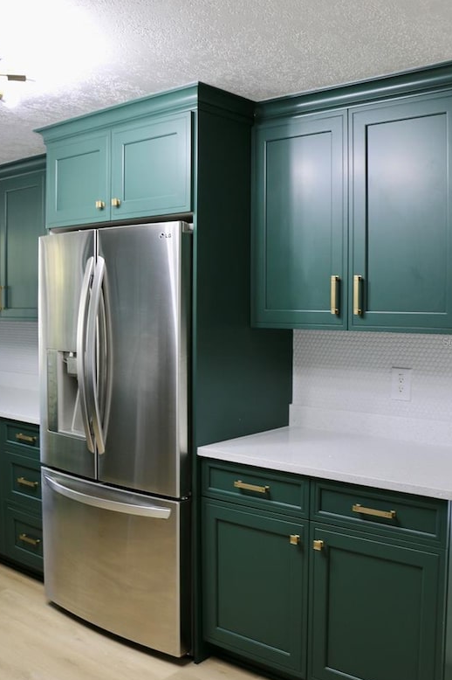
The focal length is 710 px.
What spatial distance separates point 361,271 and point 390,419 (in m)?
0.72

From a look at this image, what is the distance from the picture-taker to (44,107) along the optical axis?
312 centimetres

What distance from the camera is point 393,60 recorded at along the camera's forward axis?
2540 millimetres

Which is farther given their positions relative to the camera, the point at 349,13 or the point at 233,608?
the point at 233,608

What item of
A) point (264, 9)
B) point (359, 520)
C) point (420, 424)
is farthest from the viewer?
point (420, 424)

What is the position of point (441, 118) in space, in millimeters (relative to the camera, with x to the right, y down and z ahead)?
(788, -807, 2614)

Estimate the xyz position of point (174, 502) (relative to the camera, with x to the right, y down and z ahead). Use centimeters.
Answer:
(-21, 66, 291)

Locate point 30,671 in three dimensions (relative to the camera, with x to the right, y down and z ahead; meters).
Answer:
(-0.79, 1.34, 2.85)

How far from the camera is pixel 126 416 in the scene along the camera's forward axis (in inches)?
119

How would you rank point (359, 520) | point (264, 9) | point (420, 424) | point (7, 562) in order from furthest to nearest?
point (7, 562)
point (420, 424)
point (359, 520)
point (264, 9)

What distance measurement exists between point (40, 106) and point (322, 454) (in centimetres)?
192

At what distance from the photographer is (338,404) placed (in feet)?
10.9

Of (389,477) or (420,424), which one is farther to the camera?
(420,424)

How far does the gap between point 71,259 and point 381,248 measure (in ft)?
4.51

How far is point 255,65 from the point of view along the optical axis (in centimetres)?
261

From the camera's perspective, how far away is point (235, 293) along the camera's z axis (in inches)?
122

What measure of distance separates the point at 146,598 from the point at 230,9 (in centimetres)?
228

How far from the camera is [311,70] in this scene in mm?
2653

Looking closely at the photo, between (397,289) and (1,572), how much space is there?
2.66 m

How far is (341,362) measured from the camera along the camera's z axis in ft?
10.8

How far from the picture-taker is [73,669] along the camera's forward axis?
2874 millimetres

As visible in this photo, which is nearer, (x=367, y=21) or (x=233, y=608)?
(x=367, y=21)

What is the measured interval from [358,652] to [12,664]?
1.42 meters
